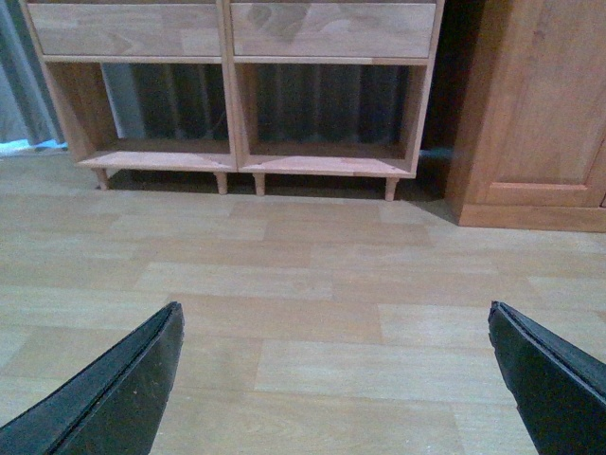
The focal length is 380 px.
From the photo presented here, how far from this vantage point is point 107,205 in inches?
49.88

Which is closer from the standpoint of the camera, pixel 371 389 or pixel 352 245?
pixel 371 389

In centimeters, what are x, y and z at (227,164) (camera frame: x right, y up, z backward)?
(-26.5, 23.7, -132.4)

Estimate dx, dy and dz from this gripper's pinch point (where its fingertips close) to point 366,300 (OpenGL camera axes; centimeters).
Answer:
(14.1, -13.8, -77.9)

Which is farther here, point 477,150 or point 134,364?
point 477,150

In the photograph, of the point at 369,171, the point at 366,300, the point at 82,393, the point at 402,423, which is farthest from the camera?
the point at 369,171

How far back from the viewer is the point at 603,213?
113.2 cm

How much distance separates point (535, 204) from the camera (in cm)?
112.6

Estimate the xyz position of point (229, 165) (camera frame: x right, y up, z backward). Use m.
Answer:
(-0.257, 0.232, -1.317)

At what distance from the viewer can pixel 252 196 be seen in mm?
1348

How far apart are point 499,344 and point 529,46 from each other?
3.506 ft

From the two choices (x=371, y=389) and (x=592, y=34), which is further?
(x=592, y=34)

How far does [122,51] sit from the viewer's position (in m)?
1.100

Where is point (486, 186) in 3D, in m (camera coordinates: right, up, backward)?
(0.542, 0.135, -1.111)

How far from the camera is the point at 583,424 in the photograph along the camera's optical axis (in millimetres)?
71

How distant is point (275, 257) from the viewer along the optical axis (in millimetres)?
1020

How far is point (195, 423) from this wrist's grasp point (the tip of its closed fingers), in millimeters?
621

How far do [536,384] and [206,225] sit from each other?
1.136m

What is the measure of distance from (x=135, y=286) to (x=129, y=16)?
74.8 centimetres

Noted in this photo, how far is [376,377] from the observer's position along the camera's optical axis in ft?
2.304

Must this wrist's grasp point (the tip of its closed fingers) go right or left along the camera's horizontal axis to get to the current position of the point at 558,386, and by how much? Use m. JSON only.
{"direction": "right", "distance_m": 0.045}

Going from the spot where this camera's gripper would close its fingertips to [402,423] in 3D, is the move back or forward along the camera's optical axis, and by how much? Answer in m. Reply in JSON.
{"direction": "forward", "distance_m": 0.522}

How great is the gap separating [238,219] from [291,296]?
1.315 feet

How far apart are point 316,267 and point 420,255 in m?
0.293

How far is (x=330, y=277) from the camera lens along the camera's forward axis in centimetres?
95.2

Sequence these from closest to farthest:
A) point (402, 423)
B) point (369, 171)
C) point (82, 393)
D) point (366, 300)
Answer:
point (82, 393) → point (402, 423) → point (366, 300) → point (369, 171)

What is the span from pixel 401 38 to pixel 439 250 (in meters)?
0.589
